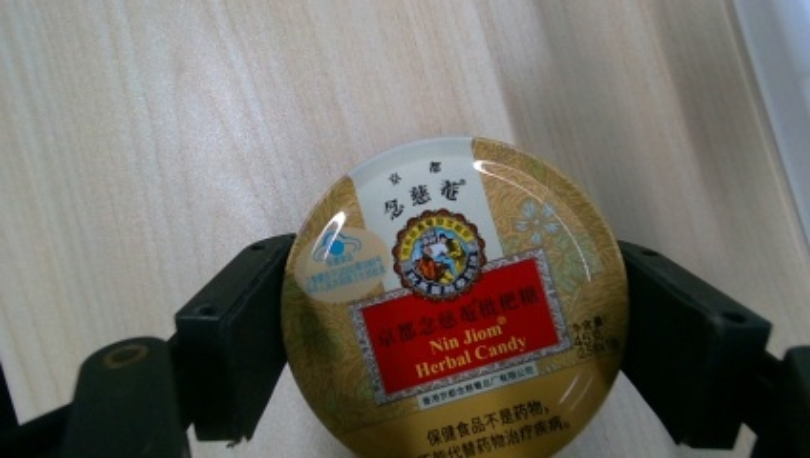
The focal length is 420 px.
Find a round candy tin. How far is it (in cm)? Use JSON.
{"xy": [453, 310], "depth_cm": 8.3}
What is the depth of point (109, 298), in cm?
11.0
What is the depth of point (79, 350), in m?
0.110
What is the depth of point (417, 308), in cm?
8.4
